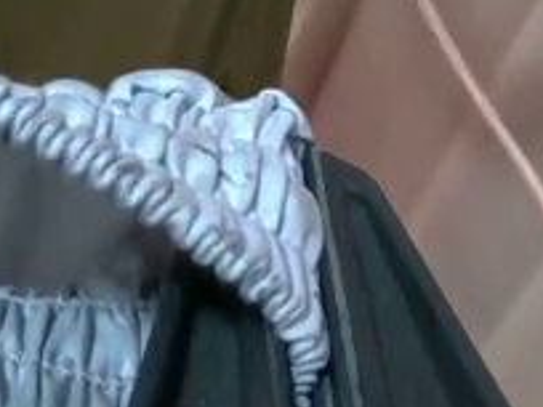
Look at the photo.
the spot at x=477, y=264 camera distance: 524mm
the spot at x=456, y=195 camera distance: 517mm
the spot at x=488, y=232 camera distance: 515mm
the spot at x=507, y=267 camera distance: 515mm
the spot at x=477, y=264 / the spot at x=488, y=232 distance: 22mm
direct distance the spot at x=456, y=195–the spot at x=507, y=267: 52mm
